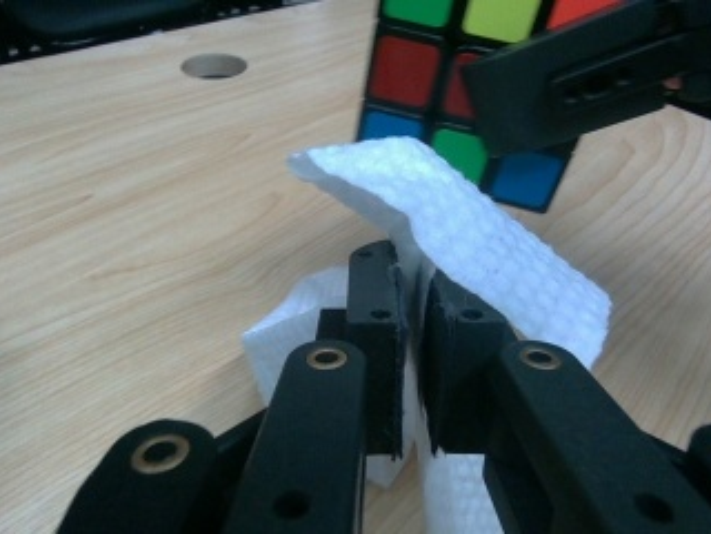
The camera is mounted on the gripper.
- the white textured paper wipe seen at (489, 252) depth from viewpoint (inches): 3.8
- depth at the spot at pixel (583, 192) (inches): 11.0
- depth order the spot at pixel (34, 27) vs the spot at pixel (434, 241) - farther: spot at pixel (34, 27)
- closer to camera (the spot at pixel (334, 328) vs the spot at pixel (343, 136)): spot at pixel (334, 328)
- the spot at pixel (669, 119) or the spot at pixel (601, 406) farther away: spot at pixel (669, 119)
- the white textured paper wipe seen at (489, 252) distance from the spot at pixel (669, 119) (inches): 13.9
